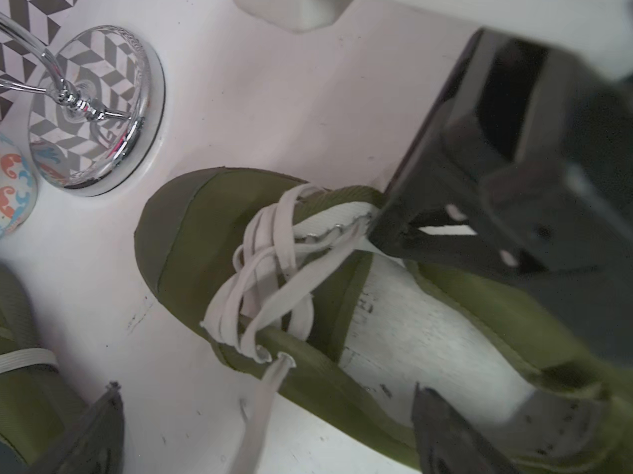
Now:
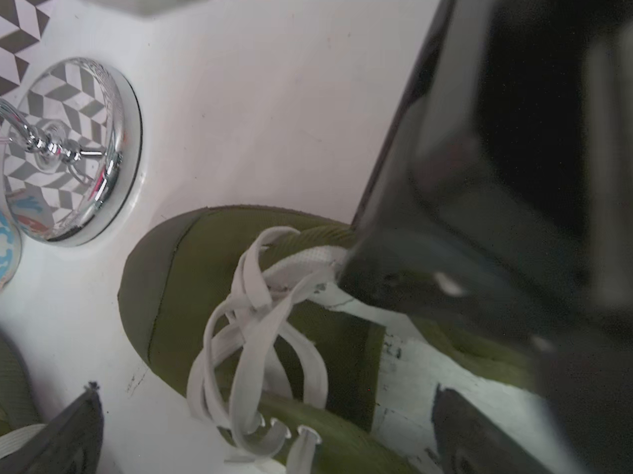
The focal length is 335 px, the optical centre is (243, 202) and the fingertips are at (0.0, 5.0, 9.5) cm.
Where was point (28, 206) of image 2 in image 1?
[48, 157]
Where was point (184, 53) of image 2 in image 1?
[211, 36]
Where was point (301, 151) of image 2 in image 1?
[306, 131]
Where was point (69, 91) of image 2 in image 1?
[92, 58]
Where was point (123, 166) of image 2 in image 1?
[143, 130]
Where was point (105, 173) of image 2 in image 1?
[126, 135]
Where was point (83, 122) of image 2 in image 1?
[103, 90]
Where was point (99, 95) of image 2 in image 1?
[121, 65]
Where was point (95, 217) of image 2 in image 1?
[112, 173]
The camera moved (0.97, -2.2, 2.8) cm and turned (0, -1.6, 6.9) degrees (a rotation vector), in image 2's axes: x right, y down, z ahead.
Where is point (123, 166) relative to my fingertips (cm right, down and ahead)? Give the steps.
In image 1: (143, 130)
Lens distortion: small, but non-square pixels can throw off triangulation
Estimated depth: about 24.9 cm
Right of the camera: about -9.0 cm
Down from the camera: about -2.5 cm
From the fingertips = (right, down, depth) - fingertips = (-9.0, -2.5, 24.9) - (0.0, 5.0, 9.5) = (-9.0, -7.5, 15.4) cm
Between the fingers? no
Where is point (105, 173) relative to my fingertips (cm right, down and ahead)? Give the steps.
In image 1: (126, 135)
Lens distortion: small, but non-square pixels can throw off triangulation
Estimated depth: about 24.4 cm
Right of the camera = (x - centre x) * depth / focal length = (105 - 243) * 24.4 / 335 = -10.1 cm
Down from the camera = (y - centre y) * depth / focal length = (173 - 202) * 24.4 / 335 = -2.1 cm
From the fingertips = (right, down, depth) - fingertips = (-10.1, -2.1, 24.4) - (0.0, 5.0, 9.5) = (-10.1, -7.1, 14.9) cm
Between the fingers? no
